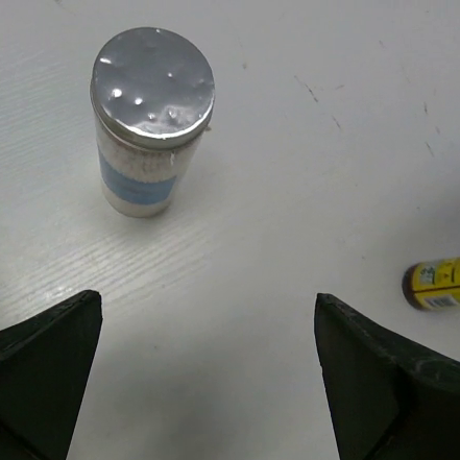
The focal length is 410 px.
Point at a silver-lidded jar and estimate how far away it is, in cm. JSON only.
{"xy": [152, 80], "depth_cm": 18.8}
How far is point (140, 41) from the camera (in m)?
0.190
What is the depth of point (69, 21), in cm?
33.8
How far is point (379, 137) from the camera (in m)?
0.397
